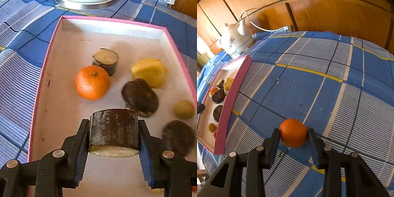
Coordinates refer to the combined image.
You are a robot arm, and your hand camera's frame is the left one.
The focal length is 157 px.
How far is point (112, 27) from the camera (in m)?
0.262
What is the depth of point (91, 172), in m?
0.139
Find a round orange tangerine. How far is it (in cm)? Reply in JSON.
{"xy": [91, 82], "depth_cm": 16.4}
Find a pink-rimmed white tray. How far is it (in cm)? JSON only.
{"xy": [175, 85], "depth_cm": 22.5}
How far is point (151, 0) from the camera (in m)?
0.421
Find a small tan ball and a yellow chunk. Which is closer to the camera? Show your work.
Small tan ball: pixel (184, 109), depth: about 18.3 cm
Yellow chunk: pixel (149, 72), depth: about 20.4 cm
Compare the depths: 18.3 < 20.4
Answer: small tan ball
